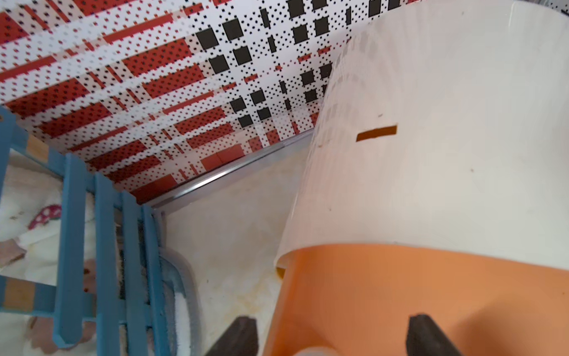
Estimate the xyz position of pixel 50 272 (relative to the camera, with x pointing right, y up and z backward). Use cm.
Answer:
(-21.9, -8.4, -31.0)

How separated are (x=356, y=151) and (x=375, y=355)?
0.338 feet

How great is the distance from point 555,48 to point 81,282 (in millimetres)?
377

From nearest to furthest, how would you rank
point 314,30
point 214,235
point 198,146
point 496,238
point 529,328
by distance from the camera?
1. point 496,238
2. point 529,328
3. point 314,30
4. point 214,235
5. point 198,146

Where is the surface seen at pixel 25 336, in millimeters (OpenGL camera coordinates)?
(-225, -131, -292)

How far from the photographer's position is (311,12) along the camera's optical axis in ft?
1.14

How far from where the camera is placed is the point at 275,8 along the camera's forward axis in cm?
33.2

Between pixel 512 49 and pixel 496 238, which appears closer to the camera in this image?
pixel 496 238

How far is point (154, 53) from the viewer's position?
0.33m

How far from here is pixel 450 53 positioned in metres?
0.15

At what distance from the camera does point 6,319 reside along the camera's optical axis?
0.989 ft

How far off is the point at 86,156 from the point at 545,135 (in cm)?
47.0

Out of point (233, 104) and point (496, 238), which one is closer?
point (496, 238)

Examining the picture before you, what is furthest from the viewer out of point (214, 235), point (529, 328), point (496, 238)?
point (214, 235)

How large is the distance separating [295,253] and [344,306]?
0.136ft

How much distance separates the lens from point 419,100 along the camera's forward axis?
136 mm

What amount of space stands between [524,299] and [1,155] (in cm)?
36.5

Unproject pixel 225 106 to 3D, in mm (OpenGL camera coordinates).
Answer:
(-80, 96, -417)

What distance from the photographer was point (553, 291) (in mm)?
136

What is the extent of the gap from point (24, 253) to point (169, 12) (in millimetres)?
270

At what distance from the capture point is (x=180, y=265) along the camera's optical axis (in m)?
0.39

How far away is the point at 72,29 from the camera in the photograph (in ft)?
0.95
